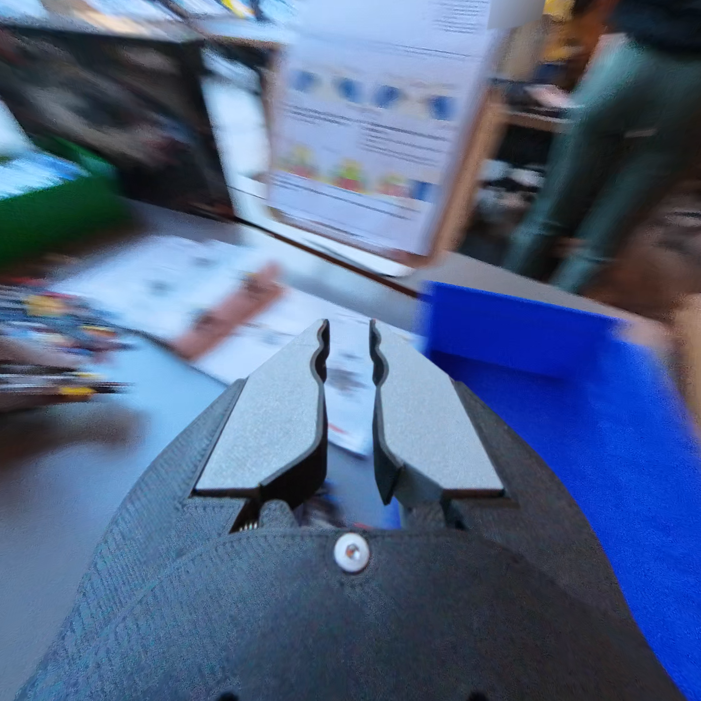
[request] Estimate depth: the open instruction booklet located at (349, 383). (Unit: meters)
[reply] 0.363
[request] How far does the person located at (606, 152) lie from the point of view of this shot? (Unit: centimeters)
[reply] 94.6
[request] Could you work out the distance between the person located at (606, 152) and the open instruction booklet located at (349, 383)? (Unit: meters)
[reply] 1.218
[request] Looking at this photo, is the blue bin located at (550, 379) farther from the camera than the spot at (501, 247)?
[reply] no
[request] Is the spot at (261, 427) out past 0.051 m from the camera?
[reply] yes
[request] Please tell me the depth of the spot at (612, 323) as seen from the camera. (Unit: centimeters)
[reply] 31.5
